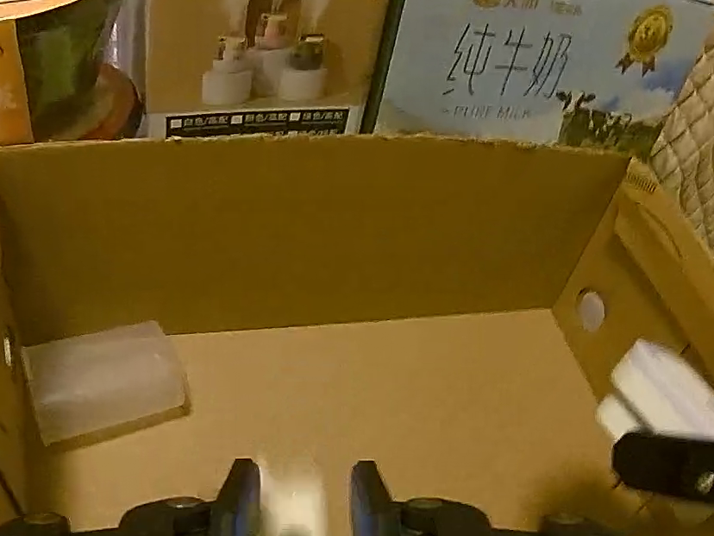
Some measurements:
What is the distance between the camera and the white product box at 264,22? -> 31 centimetres
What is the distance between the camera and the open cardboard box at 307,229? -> 30 centimetres
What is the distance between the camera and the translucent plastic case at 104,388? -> 29 centimetres
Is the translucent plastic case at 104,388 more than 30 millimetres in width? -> Yes
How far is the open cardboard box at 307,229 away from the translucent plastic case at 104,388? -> 12 centimetres
